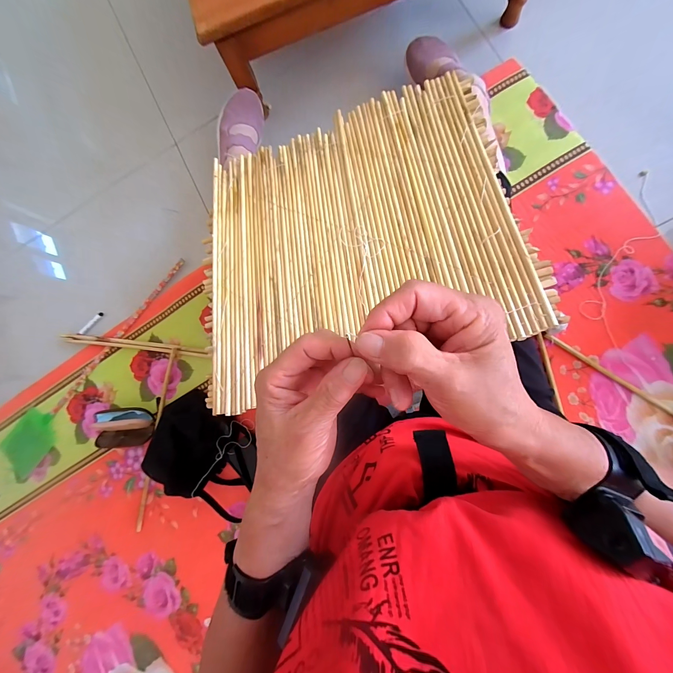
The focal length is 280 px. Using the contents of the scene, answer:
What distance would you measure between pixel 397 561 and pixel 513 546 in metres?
0.079

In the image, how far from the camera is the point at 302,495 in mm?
227

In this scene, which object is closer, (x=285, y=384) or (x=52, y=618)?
(x=285, y=384)

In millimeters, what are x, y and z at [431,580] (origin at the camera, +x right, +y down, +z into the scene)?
(63, 162, 189)

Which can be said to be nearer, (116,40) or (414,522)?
(414,522)

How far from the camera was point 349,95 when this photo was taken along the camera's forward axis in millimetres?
814

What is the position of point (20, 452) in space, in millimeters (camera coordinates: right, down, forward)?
(-890, 326, 801)

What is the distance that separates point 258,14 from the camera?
0.532 metres

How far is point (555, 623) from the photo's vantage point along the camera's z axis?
15.8cm

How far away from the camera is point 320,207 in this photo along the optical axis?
0.488 meters

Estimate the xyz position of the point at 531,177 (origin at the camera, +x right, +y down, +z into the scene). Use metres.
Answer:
(0.437, -0.358, 0.637)

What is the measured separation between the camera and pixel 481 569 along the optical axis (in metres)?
0.186

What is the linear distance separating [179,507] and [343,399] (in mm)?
783

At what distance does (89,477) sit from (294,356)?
0.921 metres

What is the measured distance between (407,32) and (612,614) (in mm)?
1093

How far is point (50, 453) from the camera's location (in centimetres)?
79.1

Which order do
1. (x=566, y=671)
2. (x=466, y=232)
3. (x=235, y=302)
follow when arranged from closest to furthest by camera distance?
1. (x=566, y=671)
2. (x=466, y=232)
3. (x=235, y=302)

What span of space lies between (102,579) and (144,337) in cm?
62.7

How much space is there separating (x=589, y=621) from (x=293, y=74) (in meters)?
1.079

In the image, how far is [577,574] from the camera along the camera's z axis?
170 mm

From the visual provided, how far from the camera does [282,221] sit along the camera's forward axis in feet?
1.662

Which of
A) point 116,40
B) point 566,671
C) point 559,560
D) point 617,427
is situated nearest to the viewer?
point 566,671

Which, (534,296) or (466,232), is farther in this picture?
(466,232)
